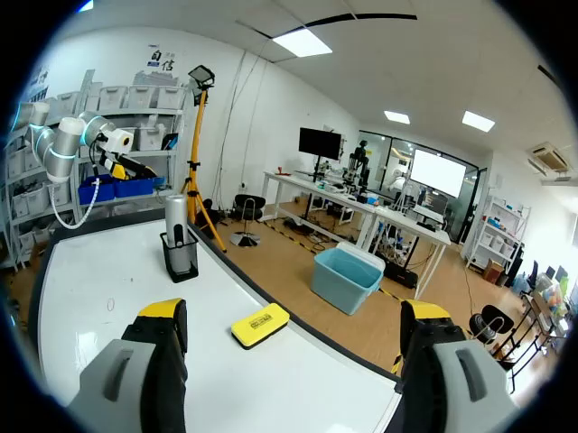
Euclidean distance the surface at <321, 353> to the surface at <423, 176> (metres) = 2.03
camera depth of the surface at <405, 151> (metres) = 4.66
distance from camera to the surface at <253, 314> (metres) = 0.32
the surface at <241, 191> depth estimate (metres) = 3.06
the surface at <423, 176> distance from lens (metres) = 1.65
